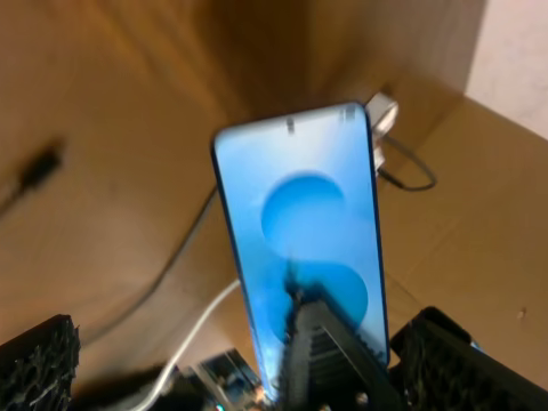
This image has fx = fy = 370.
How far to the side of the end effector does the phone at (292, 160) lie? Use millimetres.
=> right by 22 mm
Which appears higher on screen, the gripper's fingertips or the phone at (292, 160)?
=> the phone at (292, 160)
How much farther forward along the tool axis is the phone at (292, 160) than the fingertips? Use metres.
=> 0.089 m
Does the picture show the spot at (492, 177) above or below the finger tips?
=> above
